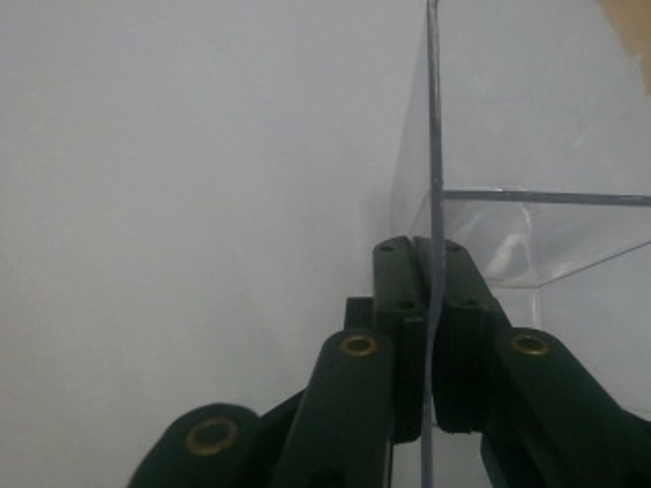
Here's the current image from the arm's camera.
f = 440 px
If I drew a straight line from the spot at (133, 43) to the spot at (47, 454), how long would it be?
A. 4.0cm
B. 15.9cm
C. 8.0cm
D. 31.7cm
B. 15.9cm
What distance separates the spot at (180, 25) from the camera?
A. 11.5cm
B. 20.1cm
B. 20.1cm
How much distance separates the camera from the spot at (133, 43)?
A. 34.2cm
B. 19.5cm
B. 19.5cm
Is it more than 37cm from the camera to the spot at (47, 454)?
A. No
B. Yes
A. No
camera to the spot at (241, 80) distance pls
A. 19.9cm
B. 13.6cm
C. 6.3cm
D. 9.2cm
A. 19.9cm
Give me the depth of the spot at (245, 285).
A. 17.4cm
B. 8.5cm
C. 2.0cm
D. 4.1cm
A. 17.4cm
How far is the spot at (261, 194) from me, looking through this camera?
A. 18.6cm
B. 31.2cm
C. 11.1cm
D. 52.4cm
A. 18.6cm
